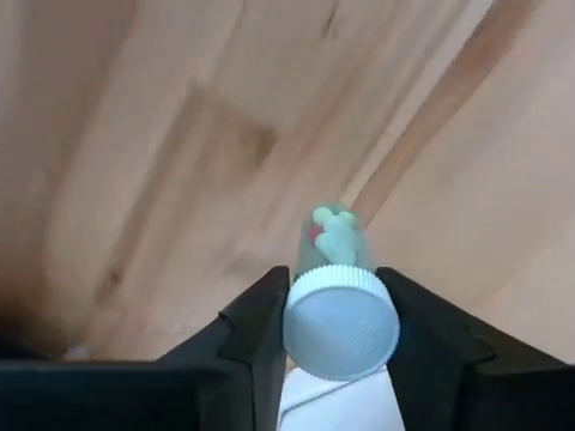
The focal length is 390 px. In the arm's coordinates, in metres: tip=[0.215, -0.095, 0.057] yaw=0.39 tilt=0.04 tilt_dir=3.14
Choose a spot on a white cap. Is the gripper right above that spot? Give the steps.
White cap: pixel (339, 323)
Spot straight below the gripper: (338, 286)
Error right in the image ≈ -0.001 m
Error up in the image ≈ 0.007 m (as if seen from straight overhead; perspective puts the point's pixel below the landing spot)
Image right, in the arm's axes = (cos(yaw), sin(yaw)) = (cos(0.39), sin(0.39)) = (0.925, 0.380)
Image up, in the arm's axes = (-sin(yaw), cos(yaw)) = (-0.380, 0.925)
Move = error right * image right + error up * image up = -0.001 * (0.925, 0.380) + 0.007 * (-0.380, 0.925) = (-0.004, 0.006) m
New position = tip + move = (0.215, -0.095) + (-0.004, 0.006) = (0.211, -0.089) m
Distance to move = sqrt((-0.004)^2 + 0.006^2) = 0.007 m
Lined up (within 0.02 m)? 0.007 < 0.02, so yes
